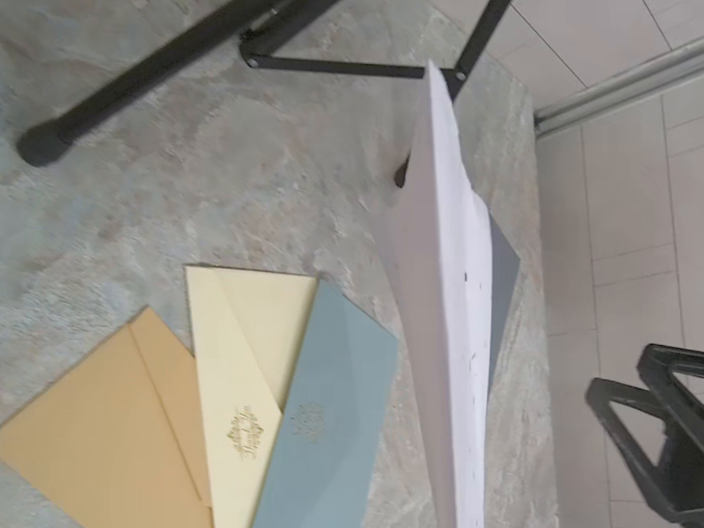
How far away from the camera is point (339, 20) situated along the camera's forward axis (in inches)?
21.31

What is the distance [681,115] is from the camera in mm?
698

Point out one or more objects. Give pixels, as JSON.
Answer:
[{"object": "white letter paper", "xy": [450, 347]}]

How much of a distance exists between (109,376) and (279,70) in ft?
0.77

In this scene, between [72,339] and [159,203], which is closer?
[72,339]

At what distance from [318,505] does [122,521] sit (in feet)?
0.45

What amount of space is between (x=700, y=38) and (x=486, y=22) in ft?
1.59

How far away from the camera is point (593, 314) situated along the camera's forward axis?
0.74 metres

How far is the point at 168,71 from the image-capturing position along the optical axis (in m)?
0.32

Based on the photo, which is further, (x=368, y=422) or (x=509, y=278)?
(x=509, y=278)

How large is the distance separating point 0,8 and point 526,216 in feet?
1.86

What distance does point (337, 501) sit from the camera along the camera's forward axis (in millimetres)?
430

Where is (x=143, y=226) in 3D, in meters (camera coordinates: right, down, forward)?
(-0.126, -0.018, 0.383)

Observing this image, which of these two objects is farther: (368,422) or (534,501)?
(534,501)

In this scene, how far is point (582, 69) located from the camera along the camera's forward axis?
747 millimetres

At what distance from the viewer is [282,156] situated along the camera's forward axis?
46.8 cm

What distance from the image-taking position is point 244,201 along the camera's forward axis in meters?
0.43

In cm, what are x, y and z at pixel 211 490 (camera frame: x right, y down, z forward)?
(-9.1, 14.2, 36.8)
